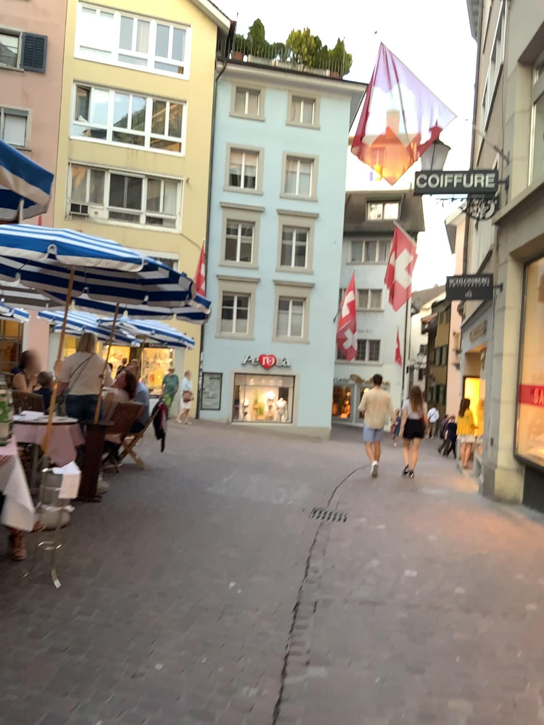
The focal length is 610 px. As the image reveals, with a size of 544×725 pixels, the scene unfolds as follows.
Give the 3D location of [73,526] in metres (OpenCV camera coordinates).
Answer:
(-1.58, 1.38, 4.87)

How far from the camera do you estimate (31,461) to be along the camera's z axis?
11.5 ft

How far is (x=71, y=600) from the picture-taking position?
3.40 meters

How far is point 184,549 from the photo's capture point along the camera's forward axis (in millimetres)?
4594

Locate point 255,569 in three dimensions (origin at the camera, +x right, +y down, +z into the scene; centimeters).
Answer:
(-11, 154, 433)

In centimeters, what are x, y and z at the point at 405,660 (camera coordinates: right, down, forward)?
(68, 154, 306)

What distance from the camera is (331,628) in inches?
134

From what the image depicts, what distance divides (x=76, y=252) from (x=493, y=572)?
12.5 ft

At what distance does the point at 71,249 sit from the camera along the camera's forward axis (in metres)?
4.16

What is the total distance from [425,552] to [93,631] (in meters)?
2.89

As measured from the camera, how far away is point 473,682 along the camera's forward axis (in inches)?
112

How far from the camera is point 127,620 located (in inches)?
127

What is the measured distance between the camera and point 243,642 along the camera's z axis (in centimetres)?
312

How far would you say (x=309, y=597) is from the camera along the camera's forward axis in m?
3.88
